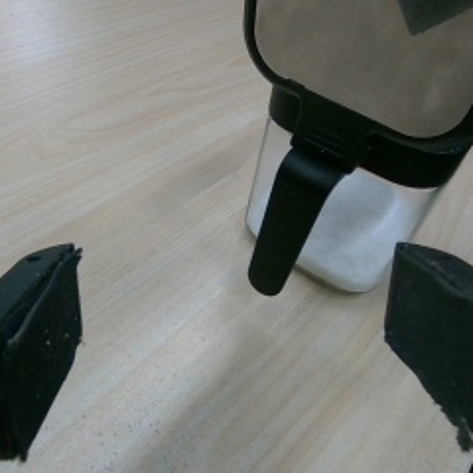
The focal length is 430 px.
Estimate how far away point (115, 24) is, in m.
0.384
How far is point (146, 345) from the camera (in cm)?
16.8
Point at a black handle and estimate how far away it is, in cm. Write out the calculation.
Pixel: (310, 172)
Endpoints: (267, 207), (309, 232)
Size in pixels = sqrt((309 - 267)^2 + (232 - 207)^2) = 49 px
Actual size: about 1.7 cm
Depth = focal length * actual size / size in pixels = 430 * 1.7 / 49 = 14.9 cm
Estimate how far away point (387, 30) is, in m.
0.105
